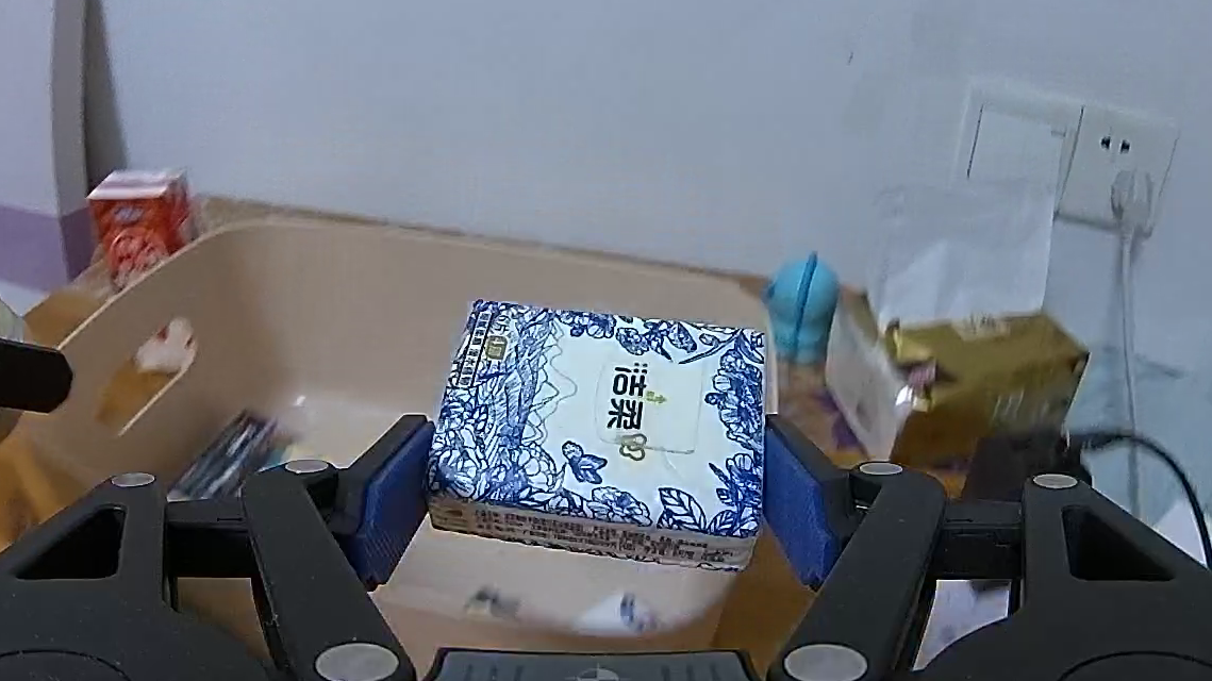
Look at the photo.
Suppose both were swapped for identical balls at the same spots. Which ball would appear tinier, the blue-and-white tissue pack or the wall socket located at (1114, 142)?
Answer:
The wall socket.
If rows were numbered upward starting from the bottom edge, which of the blue-and-white tissue pack or the wall socket would be in a lower-numbered row?
Answer:
The blue-and-white tissue pack.
If the image is covered over from the bottom upward, is the wall socket hidden before the blue-and-white tissue pack?
Answer:
No.
If this photo were rotated 90 degrees counterclockwise, would the blue-and-white tissue pack be below or above the wall socket?
Answer:
Below.
After rotating the image 360 degrees, does the blue-and-white tissue pack appear to the left of the wall socket?
Answer:
Yes.
Dragging both straight at the camera, does the blue-and-white tissue pack reach it after the wall socket?
Answer:
No.
